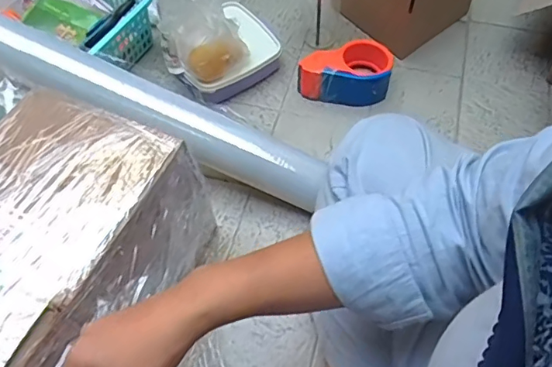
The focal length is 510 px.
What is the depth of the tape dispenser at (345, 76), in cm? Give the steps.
Edge pixels: (298, 72), (391, 72)
Actual size ≈ 14.2 cm
Apparent size = 391 − 298 = 93 px
Distance = focal length × actual size ÷ apparent size = 510 × 14.2 ÷ 93 = 77.9 cm
